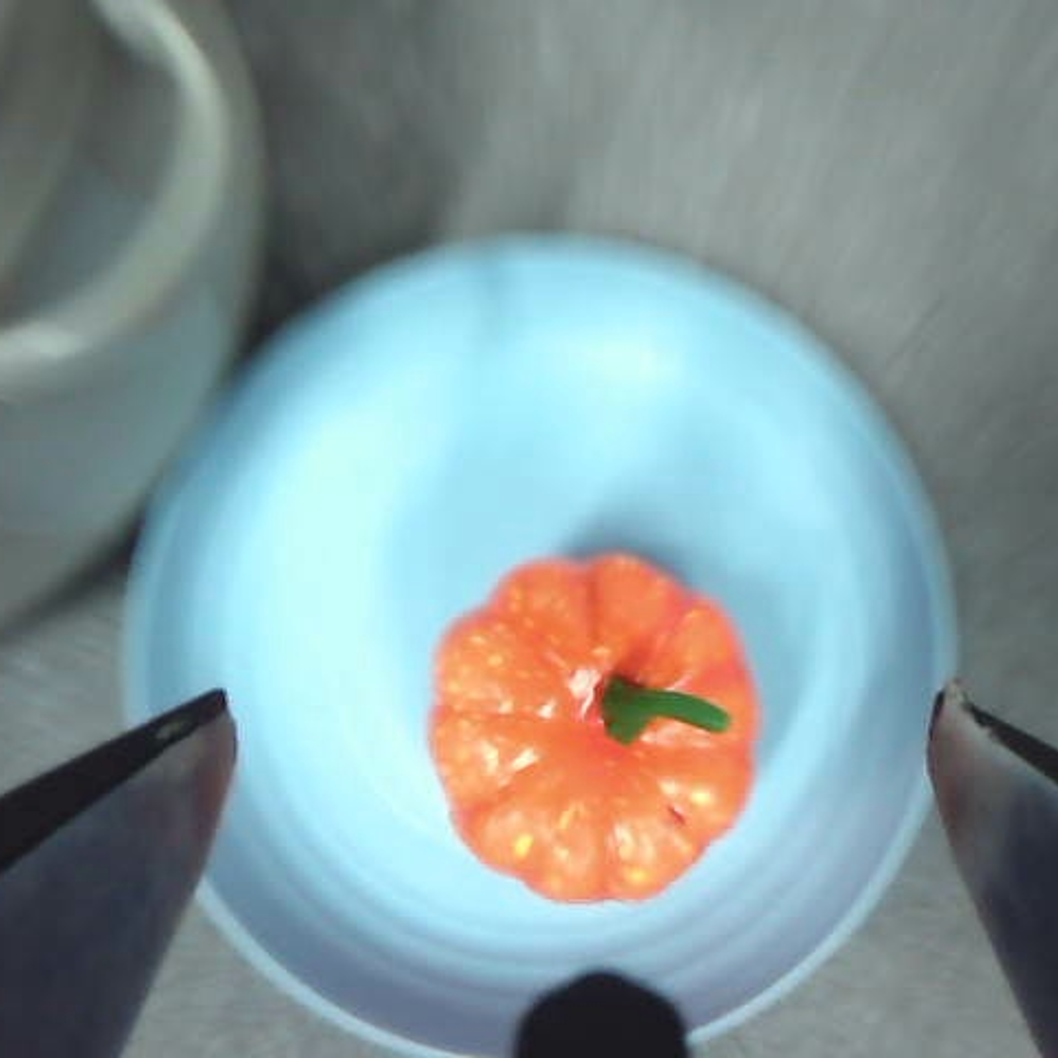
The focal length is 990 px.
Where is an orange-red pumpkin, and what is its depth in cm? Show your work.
Pixel: (591, 724)
Opposite edges: (594, 560), (594, 900)
Apparent span = 900 − 560 = 340 px
True span ≈ 7.2 cm
Depth = focal length × true span ÷ apparent span = 990 × 7.2 ÷ 340 = 21.0 cm
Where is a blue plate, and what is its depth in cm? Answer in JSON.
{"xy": [351, 463], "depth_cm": 27.5}
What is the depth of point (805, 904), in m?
0.244
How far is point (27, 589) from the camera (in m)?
0.237
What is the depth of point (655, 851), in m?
0.208
